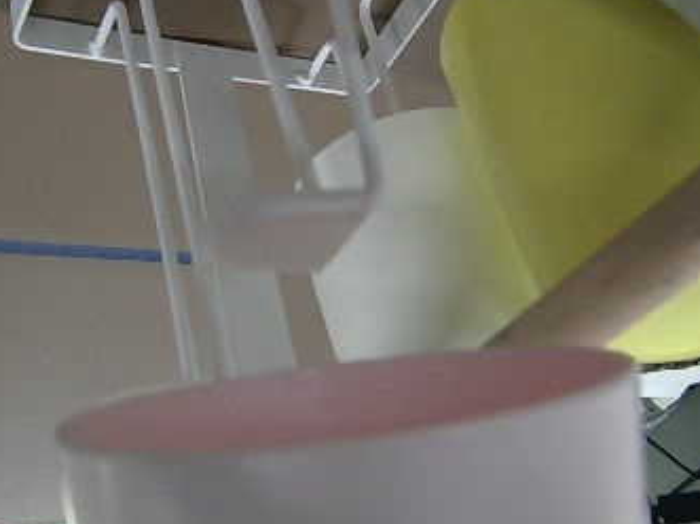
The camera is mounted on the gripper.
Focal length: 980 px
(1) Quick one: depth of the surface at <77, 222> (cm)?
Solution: 41.1 cm
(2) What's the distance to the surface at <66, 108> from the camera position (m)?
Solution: 0.346 m
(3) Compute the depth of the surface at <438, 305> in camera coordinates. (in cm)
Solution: 24.1 cm
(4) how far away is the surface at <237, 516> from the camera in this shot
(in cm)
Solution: 9.2 cm
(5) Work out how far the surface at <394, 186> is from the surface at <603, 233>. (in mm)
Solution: 77 mm
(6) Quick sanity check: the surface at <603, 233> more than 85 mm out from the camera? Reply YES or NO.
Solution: YES
